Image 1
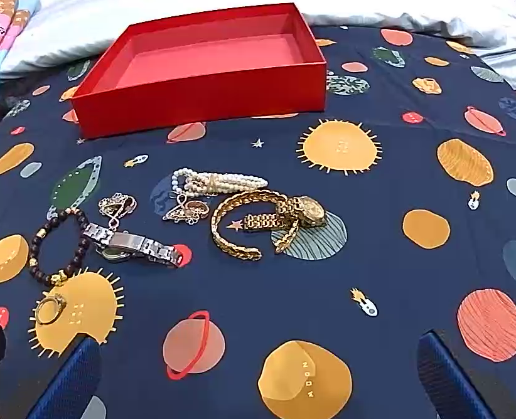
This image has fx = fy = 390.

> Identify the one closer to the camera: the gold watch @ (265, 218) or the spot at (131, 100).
gold watch @ (265, 218)
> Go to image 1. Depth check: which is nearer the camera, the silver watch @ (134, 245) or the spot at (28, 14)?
silver watch @ (134, 245)
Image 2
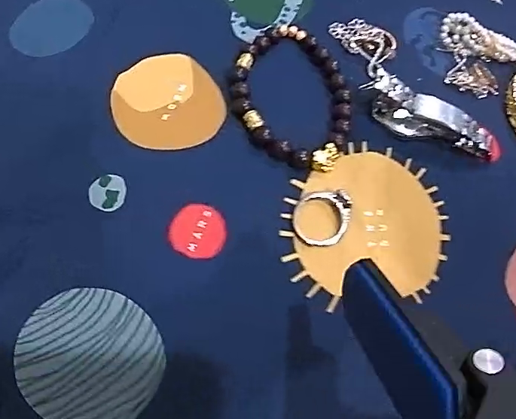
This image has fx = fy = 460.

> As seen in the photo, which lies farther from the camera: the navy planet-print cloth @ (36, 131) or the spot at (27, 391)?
navy planet-print cloth @ (36, 131)
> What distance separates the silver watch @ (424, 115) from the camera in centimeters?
18.1
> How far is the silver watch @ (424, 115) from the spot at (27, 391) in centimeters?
17.7
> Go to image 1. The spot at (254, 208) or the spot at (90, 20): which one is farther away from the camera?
spot at (90, 20)
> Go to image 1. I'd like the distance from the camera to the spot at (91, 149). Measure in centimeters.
35.1
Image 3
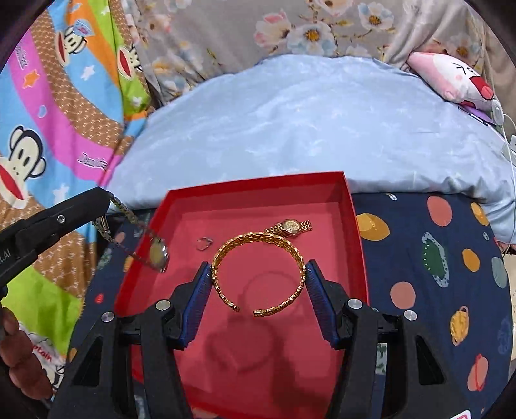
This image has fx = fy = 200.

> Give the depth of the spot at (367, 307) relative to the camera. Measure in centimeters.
7.0
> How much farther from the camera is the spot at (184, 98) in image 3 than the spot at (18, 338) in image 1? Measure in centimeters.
49.4
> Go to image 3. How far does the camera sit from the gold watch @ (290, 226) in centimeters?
22.4
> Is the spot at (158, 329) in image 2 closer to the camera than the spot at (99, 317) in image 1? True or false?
True
